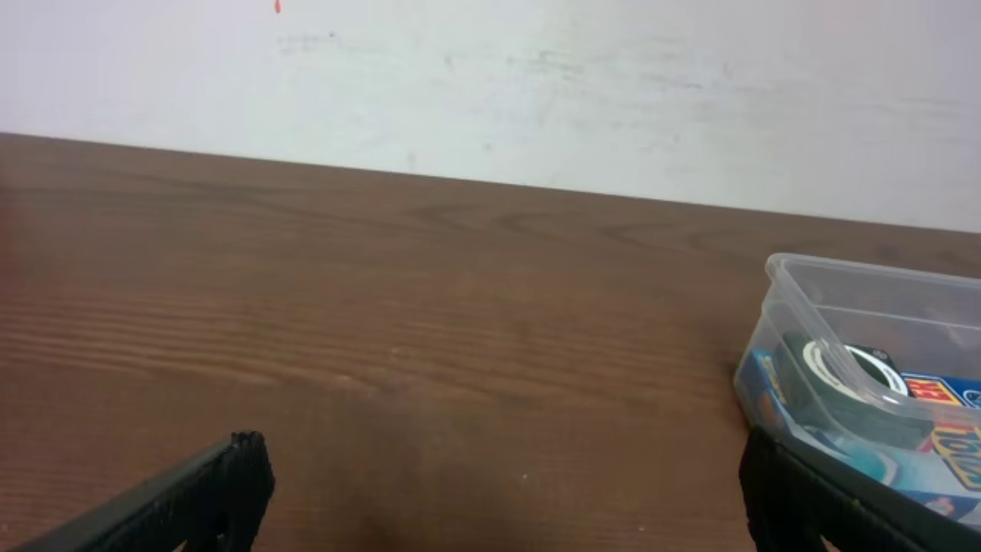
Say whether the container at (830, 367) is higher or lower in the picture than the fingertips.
The container at (830, 367) is higher in the picture.

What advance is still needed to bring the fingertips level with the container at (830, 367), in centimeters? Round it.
Projected onto the approach axis, the distance from the fingertips to the container at (830, 367) comes to 14 centimeters.

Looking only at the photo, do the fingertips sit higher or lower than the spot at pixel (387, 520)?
The fingertips are higher in the photo.

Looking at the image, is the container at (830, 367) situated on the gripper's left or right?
To reach the container at (830, 367), the hand has to go right.

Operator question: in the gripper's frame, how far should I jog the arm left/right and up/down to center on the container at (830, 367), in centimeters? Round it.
The alignment correction needed for the container at (830, 367) in the tool frame is 17 centimeters right and 8 centimeters down.

